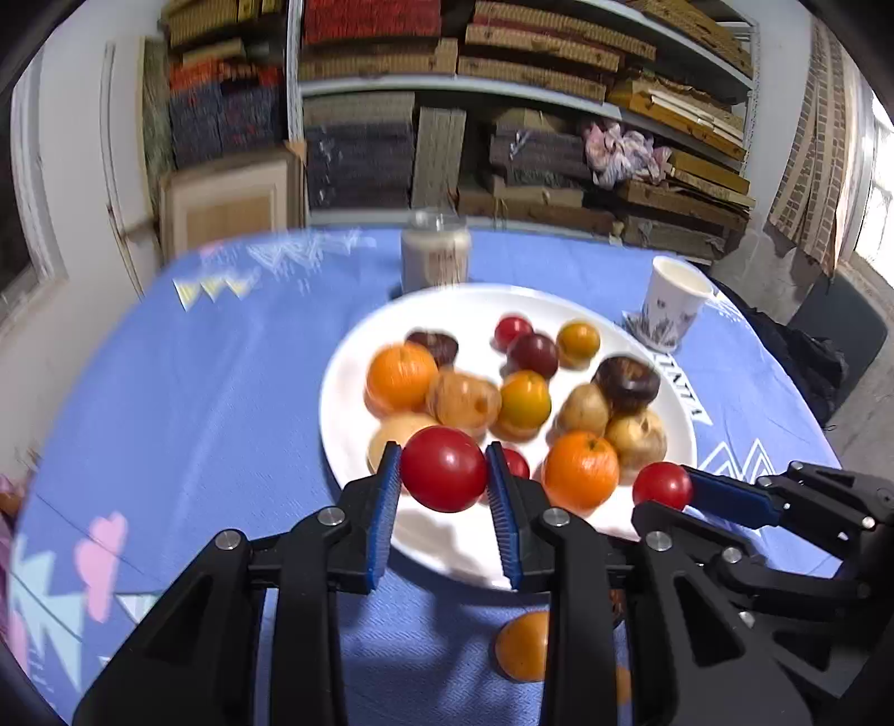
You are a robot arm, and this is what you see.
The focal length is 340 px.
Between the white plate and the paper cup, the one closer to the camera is the white plate.
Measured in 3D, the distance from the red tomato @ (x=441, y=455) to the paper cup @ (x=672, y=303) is 0.29 m.
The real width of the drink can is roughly 0.06 m.
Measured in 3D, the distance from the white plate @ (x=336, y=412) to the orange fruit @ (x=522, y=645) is 0.16 m.
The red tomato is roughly 0.03 m across.
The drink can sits 0.28 m from the camera.
